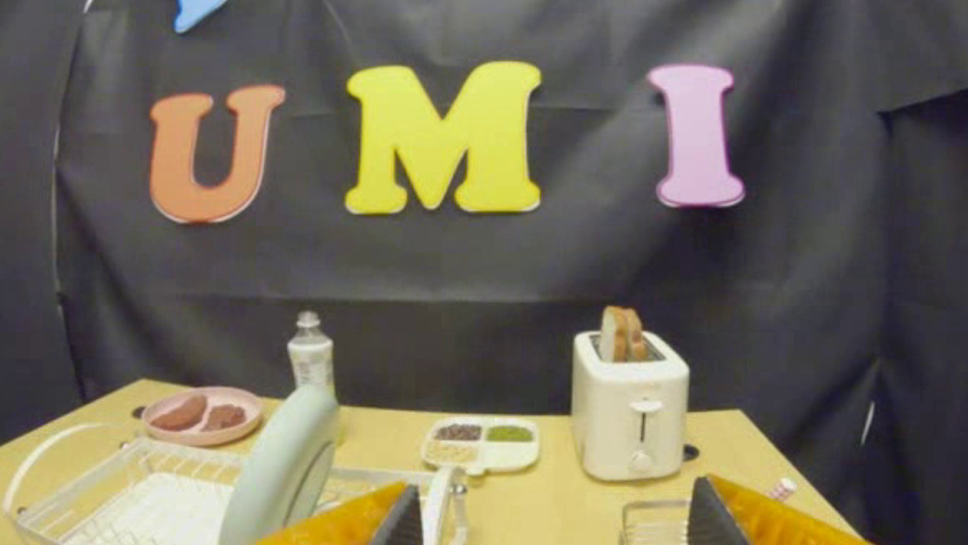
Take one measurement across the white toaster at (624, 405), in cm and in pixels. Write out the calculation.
True span ≈ 13.2 cm
Edges: (573, 404), (686, 407)
Span in pixels = sqrt((686 - 573)^2 + (407 - 404)^2) = 113 px
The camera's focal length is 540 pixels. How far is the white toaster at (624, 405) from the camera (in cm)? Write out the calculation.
Depth = focal length * true span / span in pixels = 540 * 13.2 / 113 = 63.1 cm
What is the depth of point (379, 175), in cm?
86.6
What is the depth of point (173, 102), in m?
0.779
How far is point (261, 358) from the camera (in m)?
0.866
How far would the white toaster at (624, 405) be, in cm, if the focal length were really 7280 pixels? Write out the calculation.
Depth = focal length * true span / span in pixels = 7280 * 13.2 / 113 = 850.4 cm
